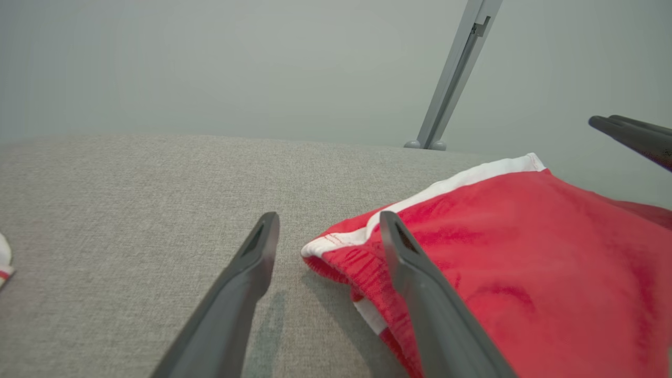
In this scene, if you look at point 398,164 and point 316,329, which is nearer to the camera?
point 316,329

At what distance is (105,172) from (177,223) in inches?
3.90

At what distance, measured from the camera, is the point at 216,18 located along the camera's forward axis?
16.56 inches

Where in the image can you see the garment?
[524,252]

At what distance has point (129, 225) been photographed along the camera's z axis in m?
0.165

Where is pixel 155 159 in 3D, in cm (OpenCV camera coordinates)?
(-16.6, -3.7, 22.9)

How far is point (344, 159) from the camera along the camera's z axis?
0.276 metres

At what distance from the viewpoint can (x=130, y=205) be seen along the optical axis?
0.587 ft

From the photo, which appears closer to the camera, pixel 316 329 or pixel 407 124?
pixel 316 329

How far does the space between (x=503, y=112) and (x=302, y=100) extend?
0.473m

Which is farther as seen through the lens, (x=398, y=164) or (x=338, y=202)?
(x=398, y=164)

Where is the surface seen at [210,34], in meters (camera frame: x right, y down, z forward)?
(-0.220, -0.288, 0.435)

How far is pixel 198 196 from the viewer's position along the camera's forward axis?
196mm

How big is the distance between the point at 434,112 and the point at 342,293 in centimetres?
55.4

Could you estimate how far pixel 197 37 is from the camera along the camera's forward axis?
43.5 centimetres

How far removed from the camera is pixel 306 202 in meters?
0.205

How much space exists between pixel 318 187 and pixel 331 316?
0.377 ft

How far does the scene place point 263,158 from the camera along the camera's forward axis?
0.256 meters
